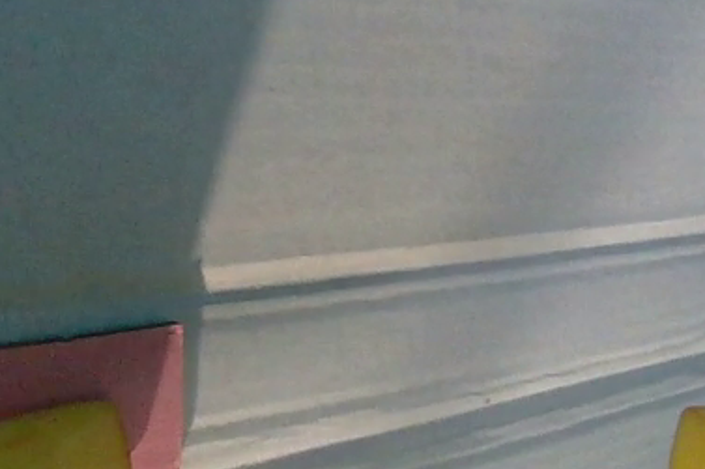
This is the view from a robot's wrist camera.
the box at column 442, row 10 relative offset (hand frame): right by 6 mm; up by 46 mm; forward by 40 mm
